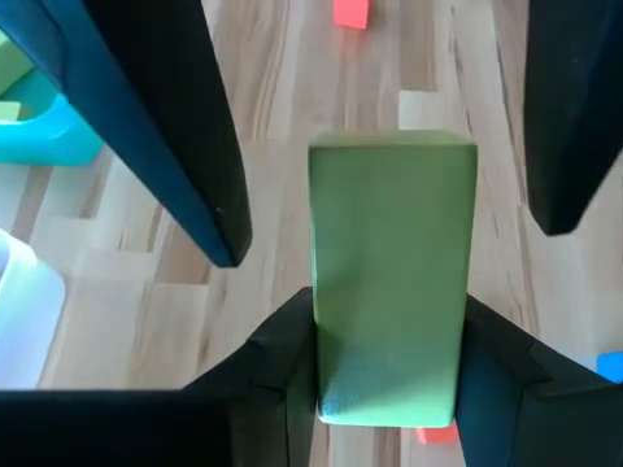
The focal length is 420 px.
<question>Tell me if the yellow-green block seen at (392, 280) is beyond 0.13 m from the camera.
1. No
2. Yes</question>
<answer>1.</answer>
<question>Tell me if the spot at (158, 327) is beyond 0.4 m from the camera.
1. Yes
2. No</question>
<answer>2.</answer>
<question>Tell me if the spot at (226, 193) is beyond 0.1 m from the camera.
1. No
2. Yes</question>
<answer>1.</answer>
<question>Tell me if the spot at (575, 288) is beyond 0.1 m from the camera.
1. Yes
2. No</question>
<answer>1.</answer>
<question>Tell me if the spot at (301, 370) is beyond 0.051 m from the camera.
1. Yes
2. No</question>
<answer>1.</answer>
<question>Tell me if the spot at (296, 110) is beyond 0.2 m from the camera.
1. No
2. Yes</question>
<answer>2.</answer>
